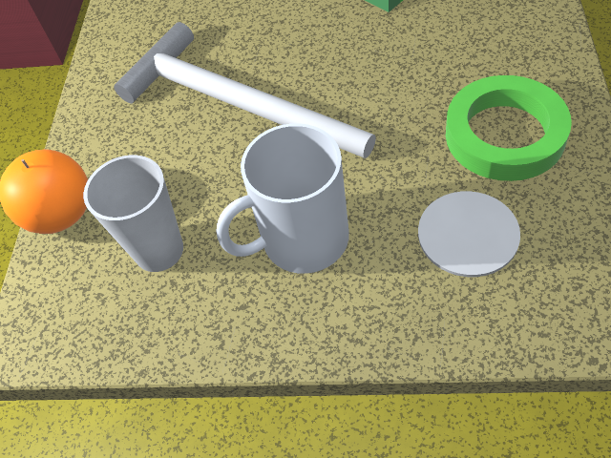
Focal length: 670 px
1. Is it the case that the mug at (294,222) lies farther from the camera than pixel (602,59)?
Nope
2. I'm trying to tell which is farther from the camera, the hammer at (230,91) or pixel (344,353).
hammer at (230,91)
3. farther from camera: pixel (176,63) than the cup at (127,197)?
Yep
4. Report the depth value at pixel (507,156). [metres] Leave out the unit.
0.617
